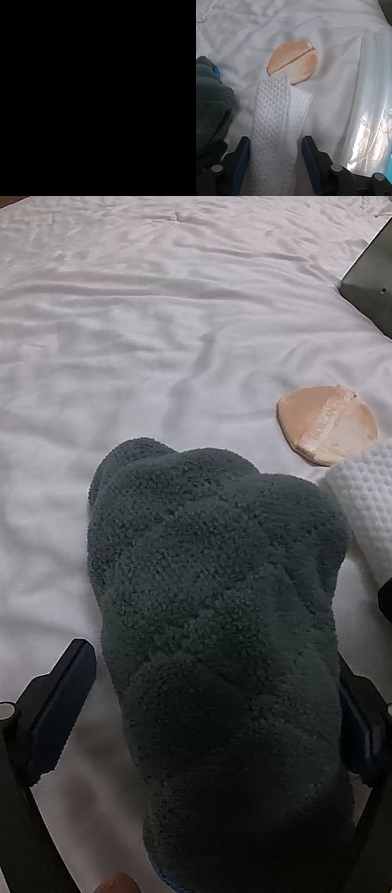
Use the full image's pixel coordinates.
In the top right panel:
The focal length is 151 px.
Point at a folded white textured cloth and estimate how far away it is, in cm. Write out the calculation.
Position in the image: (276, 142)
Opposite edges: (250, 135), (297, 143)
Apparent size = √((297 - 250)² + (143 - 135)²) = 48 px
Physical size ≈ 3.9 cm
Depth = focal length · physical size / apparent size = 151 · 3.9 / 48 = 12.3 cm
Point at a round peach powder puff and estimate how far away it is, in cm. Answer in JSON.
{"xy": [294, 63], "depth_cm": 14.5}
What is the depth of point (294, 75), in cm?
14.2
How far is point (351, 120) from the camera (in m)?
0.11
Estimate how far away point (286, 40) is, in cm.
16.6
